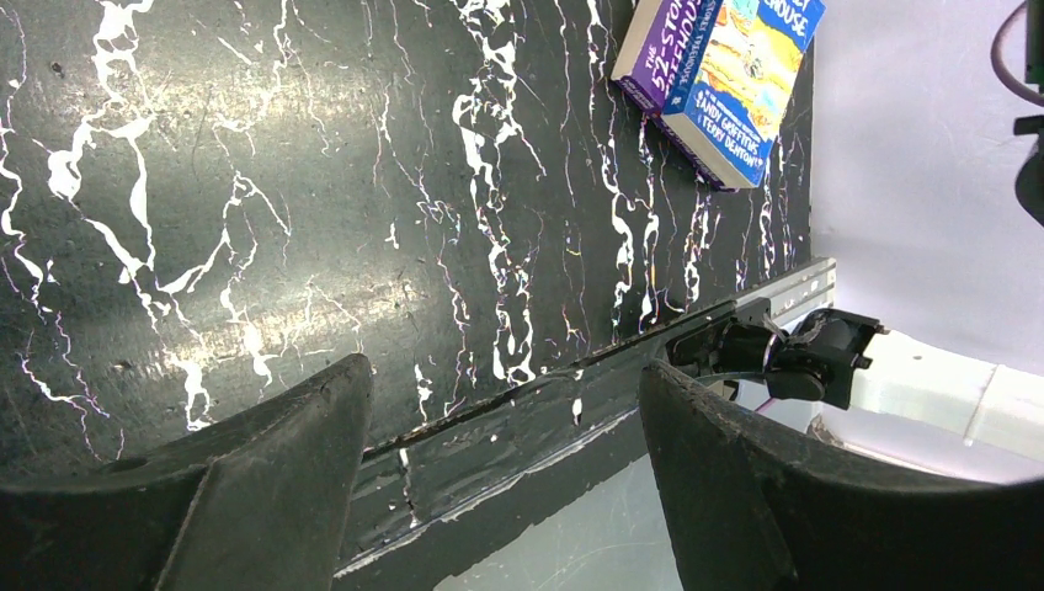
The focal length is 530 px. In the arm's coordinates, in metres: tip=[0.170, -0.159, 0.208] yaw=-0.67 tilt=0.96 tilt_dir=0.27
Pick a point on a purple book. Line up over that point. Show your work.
Purple book: pixel (661, 27)
Where the gripper would land: (283, 289)
Offset right in the picture ≈ 0.298 m
Offset up in the picture ≈ 0.192 m
Picture right, in the arm's axes = (cos(yaw), sin(yaw)) = (cos(-0.67), sin(-0.67)) = (0.784, -0.621)
Picture up, in the arm's axes = (-sin(yaw), cos(yaw)) = (0.621, 0.784)
Move = offset right · picture right + offset up · picture up = 0.298 · (0.784, -0.621) + 0.192 · (0.621, 0.784) = (0.353, -0.035) m
Target = tip + move = (0.170, -0.159) + (0.353, -0.035) = (0.523, -0.194) m
Distance to move = √(0.353² + (-0.035)²) = 0.355 m
Already lined up (within 0.02 m)? 0.355 ≥ 0.02, so no
